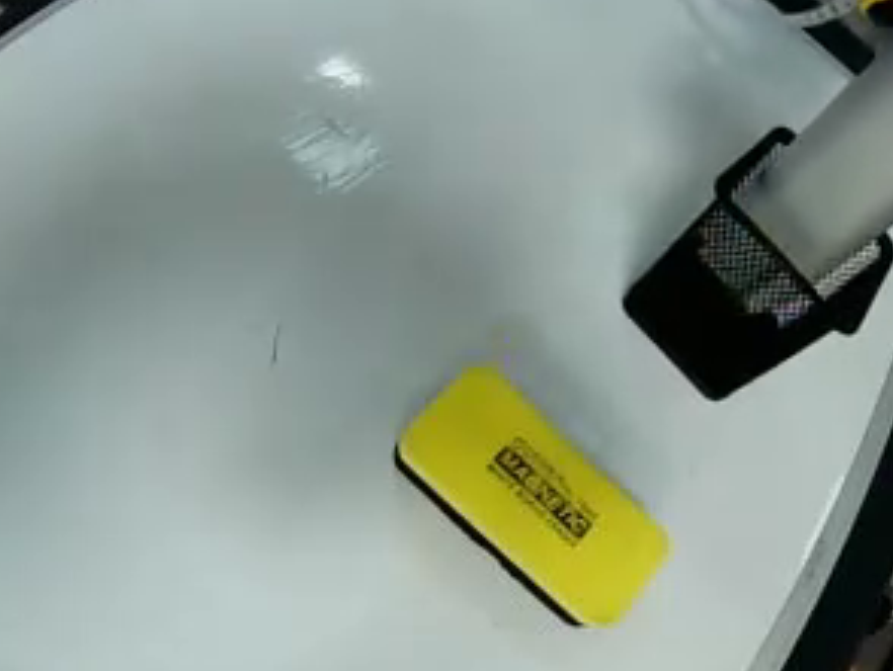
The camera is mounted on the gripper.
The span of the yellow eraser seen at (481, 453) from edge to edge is 5.0 cm.
